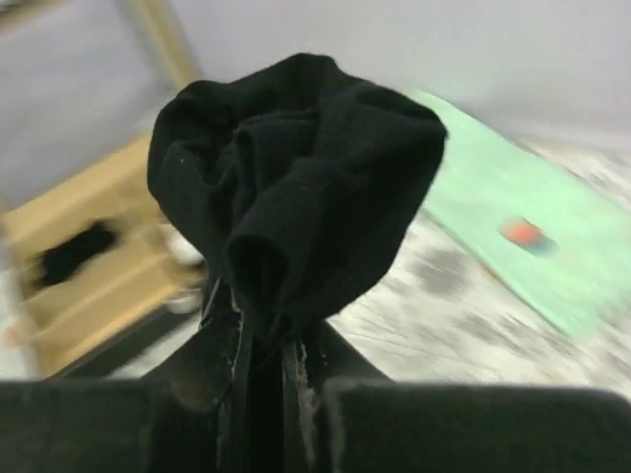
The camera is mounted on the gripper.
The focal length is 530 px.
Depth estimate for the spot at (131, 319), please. roughly 21.0 inches
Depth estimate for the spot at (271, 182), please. roughly 4.0 inches
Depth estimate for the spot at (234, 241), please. roughly 3.5 inches
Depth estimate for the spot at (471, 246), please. roughly 22.3 inches
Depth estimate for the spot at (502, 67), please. roughly 24.2 inches
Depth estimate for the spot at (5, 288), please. roughly 26.6 inches
